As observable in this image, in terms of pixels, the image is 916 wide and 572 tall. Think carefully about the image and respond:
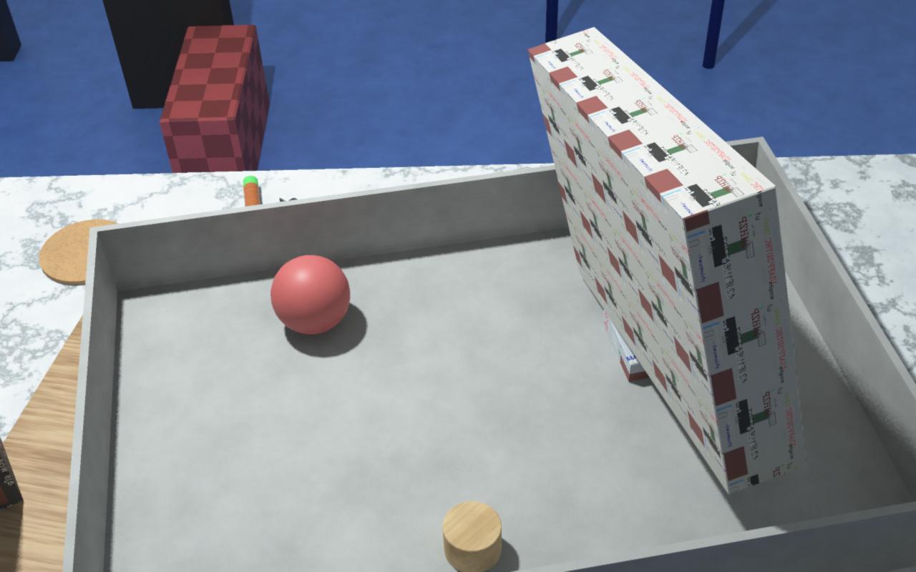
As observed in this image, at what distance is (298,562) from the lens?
806 mm

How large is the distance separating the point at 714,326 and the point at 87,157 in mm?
2061

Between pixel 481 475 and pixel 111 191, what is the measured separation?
1.647 ft

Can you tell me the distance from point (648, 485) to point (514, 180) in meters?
0.303

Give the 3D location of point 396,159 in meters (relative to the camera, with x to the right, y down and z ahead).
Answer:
(-0.133, -0.274, 2.433)

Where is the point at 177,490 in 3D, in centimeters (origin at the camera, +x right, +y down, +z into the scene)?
(-21.2, 15.5, 85.2)

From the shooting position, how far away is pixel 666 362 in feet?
2.576

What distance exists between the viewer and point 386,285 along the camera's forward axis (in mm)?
1003

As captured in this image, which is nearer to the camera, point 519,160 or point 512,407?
point 512,407

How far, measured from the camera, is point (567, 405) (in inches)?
35.48

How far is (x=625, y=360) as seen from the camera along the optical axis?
91.2 cm

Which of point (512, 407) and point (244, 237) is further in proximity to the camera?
point (244, 237)

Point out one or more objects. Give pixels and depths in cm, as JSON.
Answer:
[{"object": "ball", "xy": [310, 294], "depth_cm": 91.8}, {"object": "cylinder", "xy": [472, 537], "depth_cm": 78.3}]

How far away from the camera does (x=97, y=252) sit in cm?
94.6

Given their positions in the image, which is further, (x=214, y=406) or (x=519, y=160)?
(x=519, y=160)

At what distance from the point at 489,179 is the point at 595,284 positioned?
5.34 inches

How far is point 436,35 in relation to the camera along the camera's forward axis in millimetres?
2777

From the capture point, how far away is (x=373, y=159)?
243.5cm
